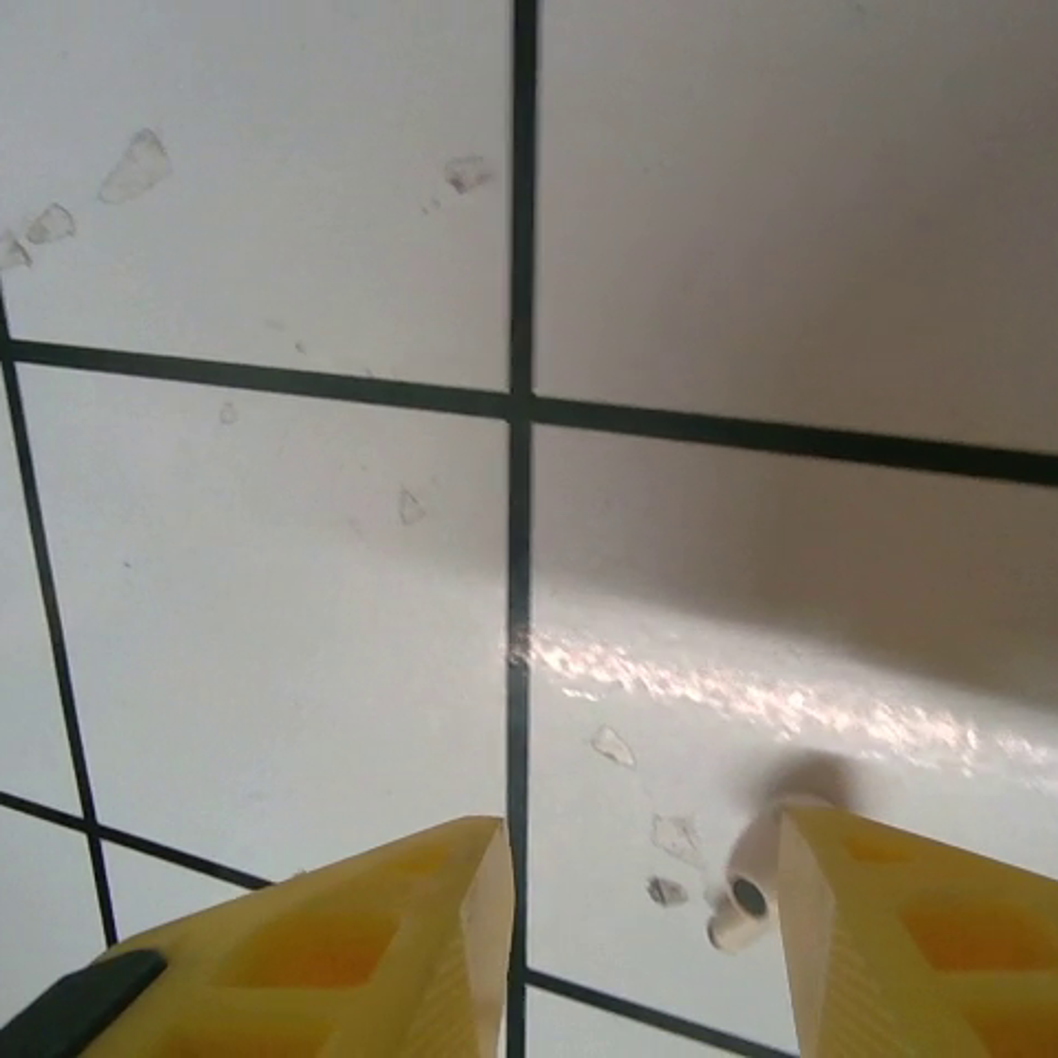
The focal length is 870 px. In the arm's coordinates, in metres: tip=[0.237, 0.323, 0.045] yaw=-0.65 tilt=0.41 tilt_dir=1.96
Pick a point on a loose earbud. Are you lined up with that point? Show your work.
Loose earbud: at (748, 893)
Spot straight below the gripper: (725, 720)
Error right in the image ≈ 0.003 m
Error up in the image ≈ -0.029 m
Image right, in the arm's axes = (cos(yaw), sin(yaw)) = (cos(-0.65), sin(-0.65)) = (0.796, -0.605)
Image up, in the arm's axes = (-sin(yaw), cos(yaw)) = (0.605, 0.796)
Move = error right × image right + error up × image up = 0.003 × (0.796, -0.605) + (-0.029) × (0.605, 0.796) = (-0.015, -0.025) m
Goal = tip + move = (0.237, 0.323) + (-0.015, -0.025) = (0.222, 0.298) m
Length of the move = √((-0.015)² + (-0.025)²) = 0.029 m
Lined up (within 0.02 m)? 0.029 ≥ 0.02, so no
